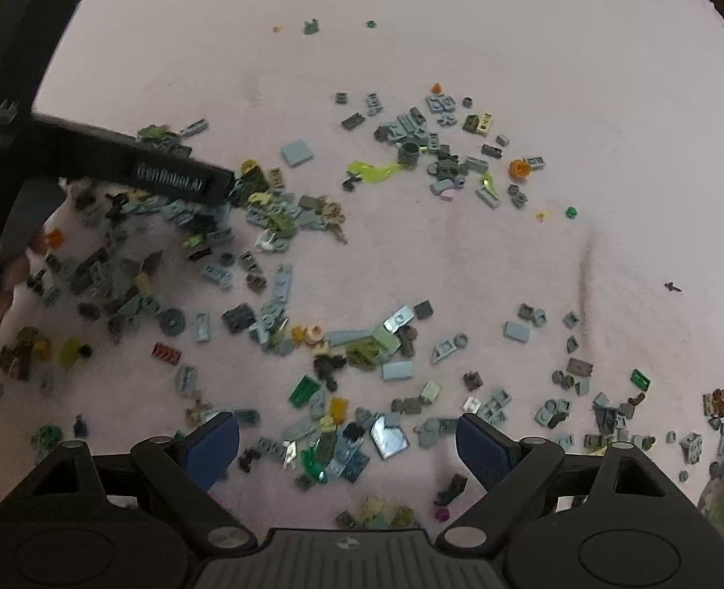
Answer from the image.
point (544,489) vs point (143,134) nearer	Point (544,489)
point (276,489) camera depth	182 mm
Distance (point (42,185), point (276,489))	184 mm
